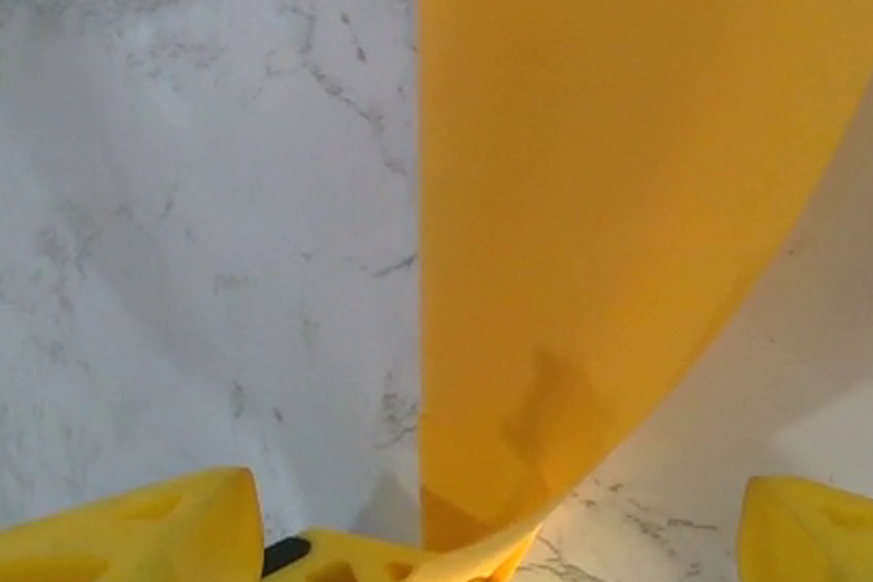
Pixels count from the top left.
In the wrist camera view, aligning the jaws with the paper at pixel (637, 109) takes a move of 0.022 m to the right and 0.029 m up.
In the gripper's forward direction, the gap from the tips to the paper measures 0.058 m.
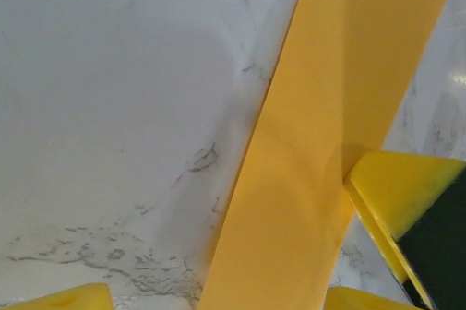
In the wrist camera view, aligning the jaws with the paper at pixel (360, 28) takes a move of 0.063 m to the right and 0.057 m up.
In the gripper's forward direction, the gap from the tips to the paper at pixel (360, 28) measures 0.112 m.
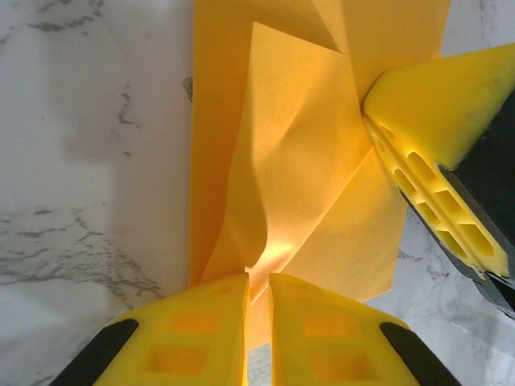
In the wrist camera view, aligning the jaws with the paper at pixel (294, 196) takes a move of 0.010 m to the right and 0.025 m up.
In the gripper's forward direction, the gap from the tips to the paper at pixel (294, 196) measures 0.014 m.
